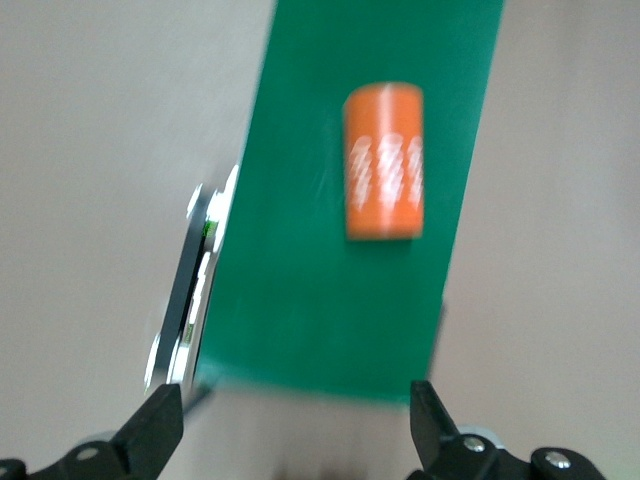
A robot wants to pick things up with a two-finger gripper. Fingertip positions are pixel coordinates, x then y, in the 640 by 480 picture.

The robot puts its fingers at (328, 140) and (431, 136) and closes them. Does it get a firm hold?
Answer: Yes

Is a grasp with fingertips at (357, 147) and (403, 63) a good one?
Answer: No

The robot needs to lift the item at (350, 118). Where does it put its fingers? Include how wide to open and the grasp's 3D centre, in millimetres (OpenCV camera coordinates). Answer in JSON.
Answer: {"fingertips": [[330, 165], [430, 165]], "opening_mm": 65, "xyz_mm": [36, -50, 244]}

